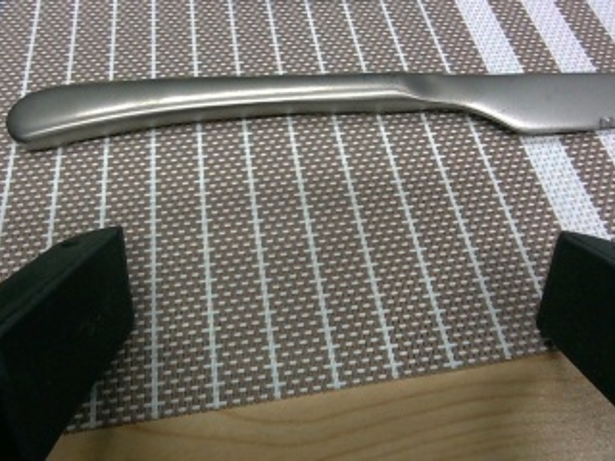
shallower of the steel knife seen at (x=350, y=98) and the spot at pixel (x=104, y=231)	spot at pixel (x=104, y=231)
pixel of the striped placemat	(x=293, y=252)
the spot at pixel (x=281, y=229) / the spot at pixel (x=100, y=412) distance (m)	0.055
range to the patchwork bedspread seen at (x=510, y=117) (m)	no patchwork bedspread in view
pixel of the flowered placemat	not in the image
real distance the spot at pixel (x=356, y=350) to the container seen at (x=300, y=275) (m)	not in this picture
